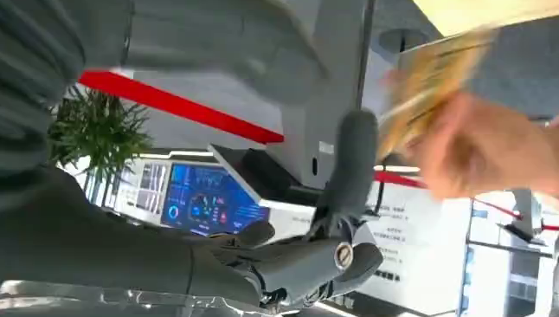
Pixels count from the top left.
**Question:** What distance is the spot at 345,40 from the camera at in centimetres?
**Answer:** About 116.2 cm.

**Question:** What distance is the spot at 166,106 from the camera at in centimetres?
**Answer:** About 96.9 cm.

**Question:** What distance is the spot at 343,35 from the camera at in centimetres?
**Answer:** About 115.9 cm.

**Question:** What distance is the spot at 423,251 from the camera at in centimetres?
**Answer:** About 498.2 cm.

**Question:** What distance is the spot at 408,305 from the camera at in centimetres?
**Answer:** About 489.7 cm.

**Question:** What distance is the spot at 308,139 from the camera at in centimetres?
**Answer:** About 103.5 cm.

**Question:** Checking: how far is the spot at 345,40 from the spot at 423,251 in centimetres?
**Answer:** About 451.9 cm.

